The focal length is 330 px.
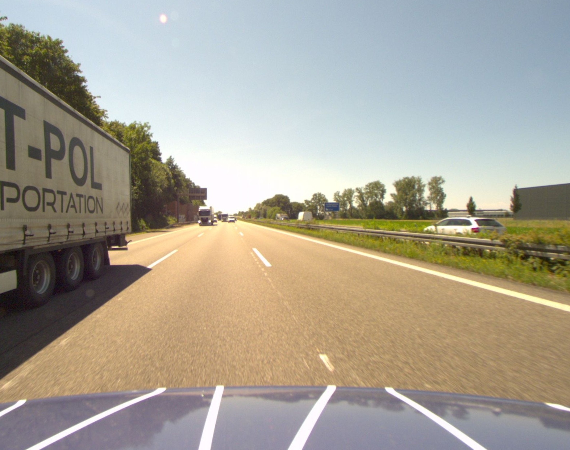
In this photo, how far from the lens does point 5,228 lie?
4134 millimetres

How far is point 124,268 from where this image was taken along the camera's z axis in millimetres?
10345

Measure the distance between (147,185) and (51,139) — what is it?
46.7 metres

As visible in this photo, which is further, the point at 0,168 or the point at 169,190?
the point at 169,190

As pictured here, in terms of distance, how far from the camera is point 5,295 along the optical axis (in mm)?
4231

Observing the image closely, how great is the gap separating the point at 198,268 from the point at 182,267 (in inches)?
26.8

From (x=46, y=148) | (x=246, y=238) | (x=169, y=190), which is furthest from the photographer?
(x=169, y=190)

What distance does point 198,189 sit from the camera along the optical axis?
74.2 metres

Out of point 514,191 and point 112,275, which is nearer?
point 112,275

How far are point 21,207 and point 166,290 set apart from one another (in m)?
3.50

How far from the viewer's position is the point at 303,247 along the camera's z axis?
17.2m

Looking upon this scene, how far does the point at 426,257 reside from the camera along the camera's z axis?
12.6 meters

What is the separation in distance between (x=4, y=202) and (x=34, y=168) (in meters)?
1.11

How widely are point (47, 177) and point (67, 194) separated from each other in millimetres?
825

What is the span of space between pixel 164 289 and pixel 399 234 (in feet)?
40.9

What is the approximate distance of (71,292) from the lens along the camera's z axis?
6.32 m

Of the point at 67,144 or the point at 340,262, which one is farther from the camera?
the point at 340,262

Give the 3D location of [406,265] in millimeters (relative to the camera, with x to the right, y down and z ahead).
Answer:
(3566, 1270, 11222)

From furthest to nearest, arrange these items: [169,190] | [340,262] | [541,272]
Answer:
[169,190]
[340,262]
[541,272]

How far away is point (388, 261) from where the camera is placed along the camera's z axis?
12433 millimetres

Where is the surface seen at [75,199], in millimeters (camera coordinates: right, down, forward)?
(-4542, -545, 6376)

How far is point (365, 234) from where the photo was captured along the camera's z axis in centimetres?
1964

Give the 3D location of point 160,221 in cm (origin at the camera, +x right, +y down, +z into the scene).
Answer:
(-2283, -57, 5647)
